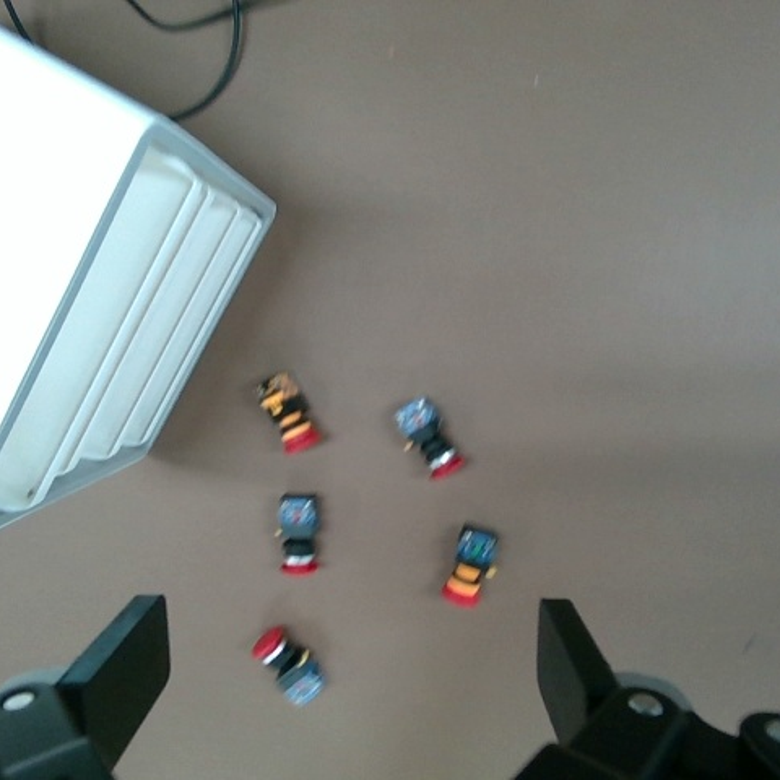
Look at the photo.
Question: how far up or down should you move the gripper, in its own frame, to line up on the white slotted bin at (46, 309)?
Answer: Shift 94 mm up.

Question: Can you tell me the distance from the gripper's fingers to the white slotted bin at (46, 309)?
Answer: I'd put it at 276 mm.

